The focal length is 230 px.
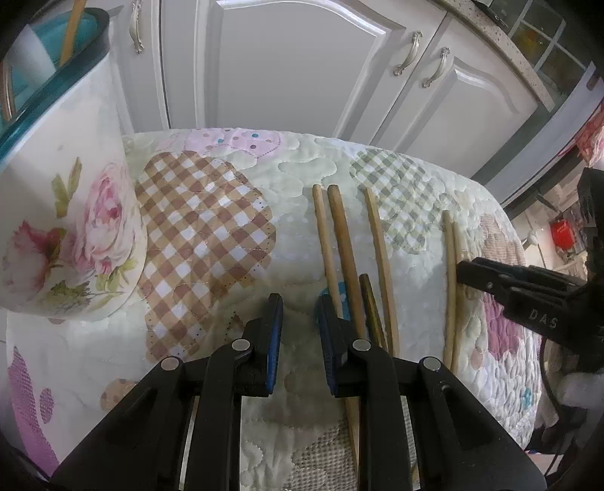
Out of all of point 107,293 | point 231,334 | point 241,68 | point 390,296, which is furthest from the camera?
point 241,68

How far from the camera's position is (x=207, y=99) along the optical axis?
341mm

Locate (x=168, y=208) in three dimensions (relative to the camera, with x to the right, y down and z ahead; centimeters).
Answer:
(-8.7, -2.6, 13.7)

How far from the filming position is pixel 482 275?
5.50 inches

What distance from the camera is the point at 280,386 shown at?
0.355 feet

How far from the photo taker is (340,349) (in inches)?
3.17

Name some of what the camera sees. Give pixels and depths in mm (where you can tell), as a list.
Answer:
- floral holder (76, 226)
- quilted cloth (211, 234): 136 mm

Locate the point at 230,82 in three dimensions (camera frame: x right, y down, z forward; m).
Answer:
(-0.120, -0.286, 0.318)

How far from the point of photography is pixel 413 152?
0.525 metres

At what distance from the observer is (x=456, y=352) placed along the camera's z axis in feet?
0.451

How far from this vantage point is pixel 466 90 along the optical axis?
0.321 metres

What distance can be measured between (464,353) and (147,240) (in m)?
0.247

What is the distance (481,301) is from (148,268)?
26.9 cm

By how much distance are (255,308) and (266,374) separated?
0.056 metres

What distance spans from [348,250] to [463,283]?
113 mm

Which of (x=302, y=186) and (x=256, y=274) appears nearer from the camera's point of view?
(x=256, y=274)

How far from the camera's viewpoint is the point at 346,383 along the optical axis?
69 mm

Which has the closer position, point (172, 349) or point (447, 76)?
point (172, 349)
